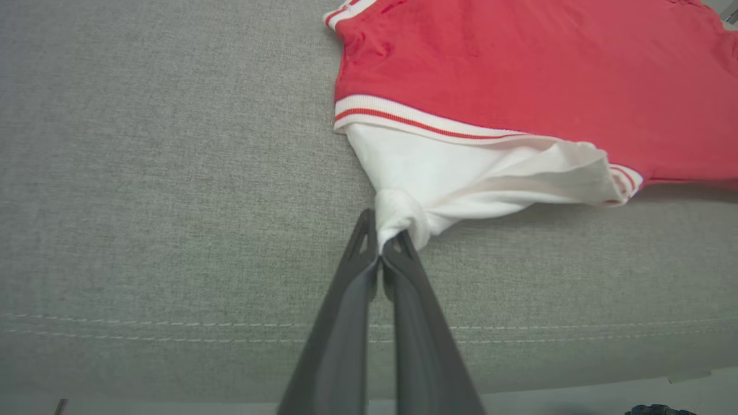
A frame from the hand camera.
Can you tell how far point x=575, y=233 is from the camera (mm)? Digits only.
157
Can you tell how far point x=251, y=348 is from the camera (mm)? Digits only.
123
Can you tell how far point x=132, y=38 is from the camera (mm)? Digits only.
162
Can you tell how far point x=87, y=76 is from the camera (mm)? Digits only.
147
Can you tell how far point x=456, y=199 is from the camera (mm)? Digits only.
136
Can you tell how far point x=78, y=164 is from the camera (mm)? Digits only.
132
